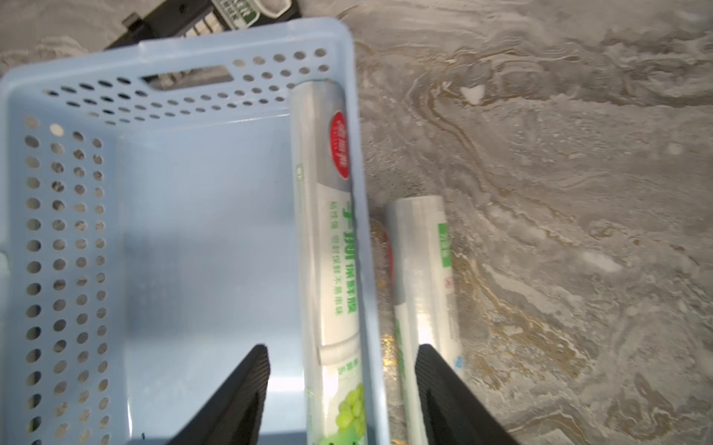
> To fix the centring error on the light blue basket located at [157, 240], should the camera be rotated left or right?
left
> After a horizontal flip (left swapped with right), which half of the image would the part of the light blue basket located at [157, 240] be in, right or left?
right
